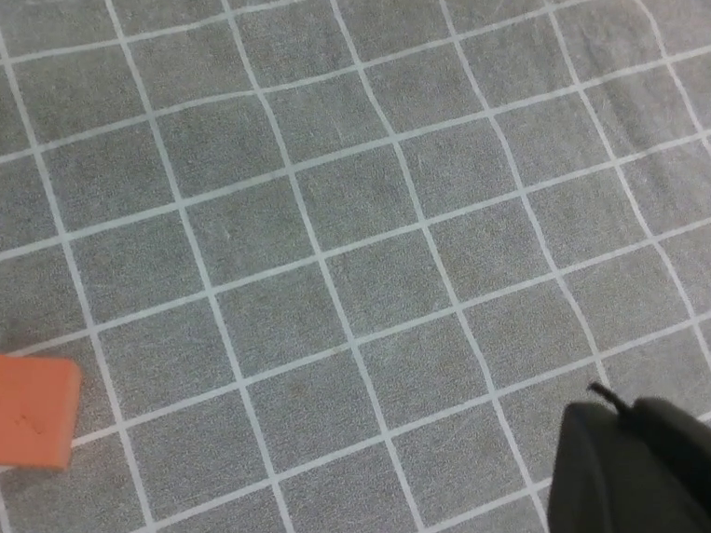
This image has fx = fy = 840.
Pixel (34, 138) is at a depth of 330 millimeters.
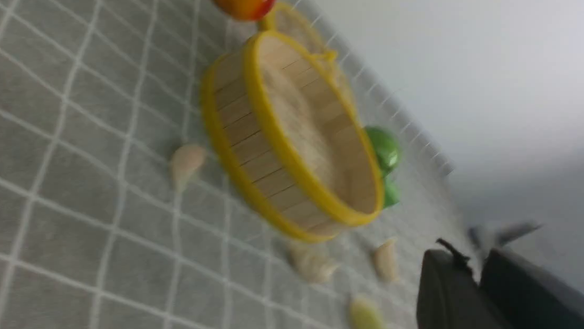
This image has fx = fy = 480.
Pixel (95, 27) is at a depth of 372 millimeters.
